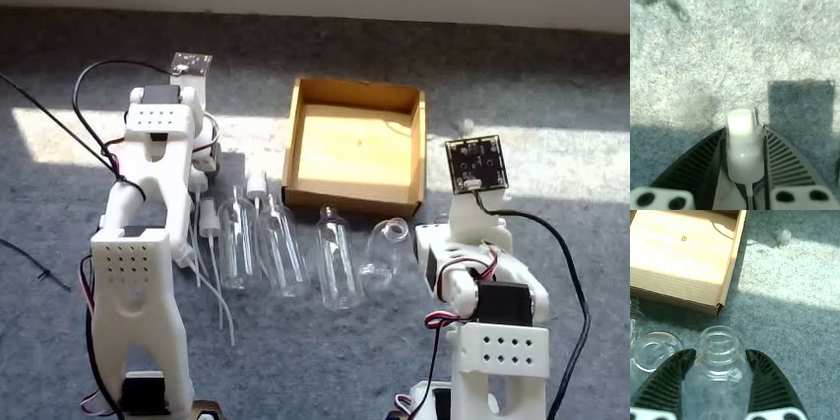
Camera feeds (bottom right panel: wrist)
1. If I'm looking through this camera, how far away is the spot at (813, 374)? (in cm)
23.4 cm
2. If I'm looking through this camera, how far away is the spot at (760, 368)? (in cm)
10.5 cm
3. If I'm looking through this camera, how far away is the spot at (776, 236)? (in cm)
28.0 cm
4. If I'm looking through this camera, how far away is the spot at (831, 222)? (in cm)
30.2 cm
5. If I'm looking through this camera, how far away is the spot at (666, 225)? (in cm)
25.6 cm
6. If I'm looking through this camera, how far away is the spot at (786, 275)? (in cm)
26.5 cm
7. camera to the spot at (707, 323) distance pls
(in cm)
23.1 cm
